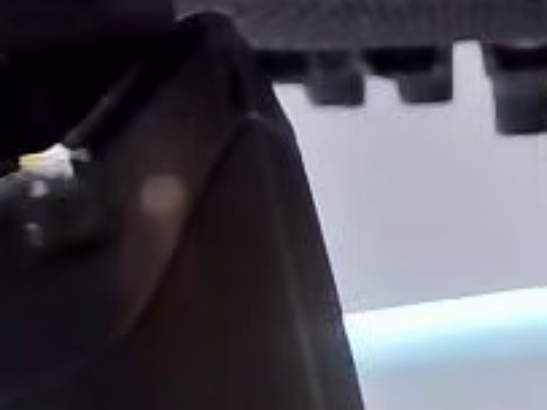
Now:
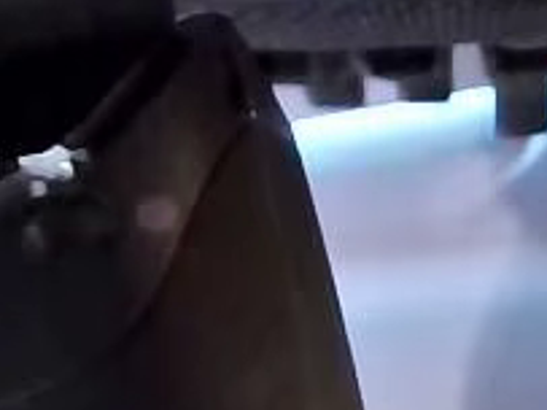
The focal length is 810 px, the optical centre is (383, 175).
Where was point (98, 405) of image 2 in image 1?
on the gripper
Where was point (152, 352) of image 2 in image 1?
on the gripper
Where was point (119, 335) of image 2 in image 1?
on the gripper
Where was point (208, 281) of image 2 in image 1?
on the gripper
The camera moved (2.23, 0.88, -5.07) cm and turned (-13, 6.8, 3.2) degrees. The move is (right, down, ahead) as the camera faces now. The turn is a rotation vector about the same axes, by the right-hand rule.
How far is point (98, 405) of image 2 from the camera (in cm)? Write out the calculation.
Same point in image 1: it moves with the camera, so can't triangulate
Depth ≈ 5.1 cm
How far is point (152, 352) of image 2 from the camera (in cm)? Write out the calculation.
Same point in image 1: it moves with the camera, so can't triangulate
Depth ≈ 5.2 cm
